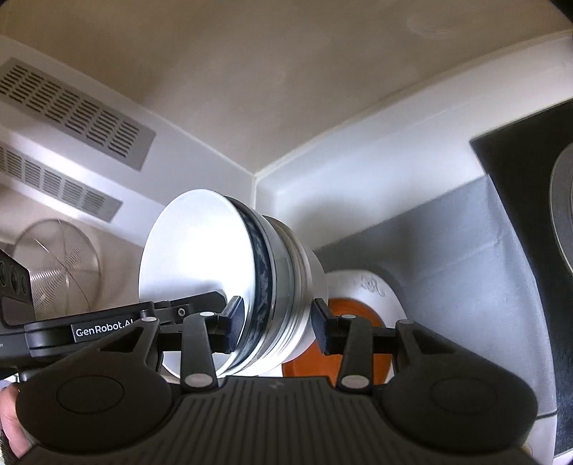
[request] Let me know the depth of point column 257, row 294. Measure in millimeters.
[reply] 135 mm
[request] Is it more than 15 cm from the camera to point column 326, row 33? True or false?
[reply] True
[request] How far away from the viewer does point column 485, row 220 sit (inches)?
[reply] 8.9 in
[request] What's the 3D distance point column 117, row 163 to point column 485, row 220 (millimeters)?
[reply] 448 mm
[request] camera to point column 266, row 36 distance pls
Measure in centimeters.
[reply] 24.1 cm
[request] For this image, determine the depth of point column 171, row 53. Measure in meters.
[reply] 0.248 m
